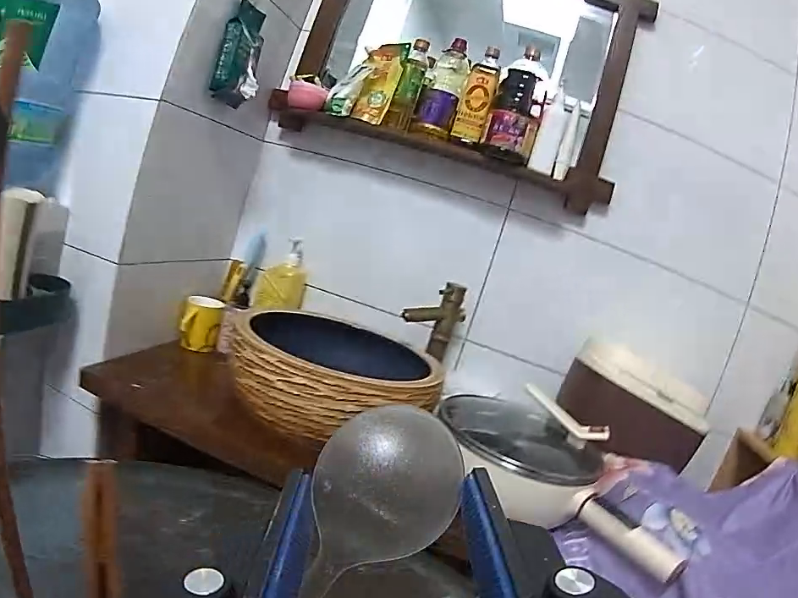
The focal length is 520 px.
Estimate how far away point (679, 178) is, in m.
0.96
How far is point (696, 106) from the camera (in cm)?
91.5
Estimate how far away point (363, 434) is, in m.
0.12
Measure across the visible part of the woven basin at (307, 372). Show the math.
Real size ≈ 34.0 cm
Edges: (230, 360), (436, 401)
Apparent size = √((436 - 230)² + (401 - 360)²) = 210 px
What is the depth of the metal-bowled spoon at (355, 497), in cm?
12.8
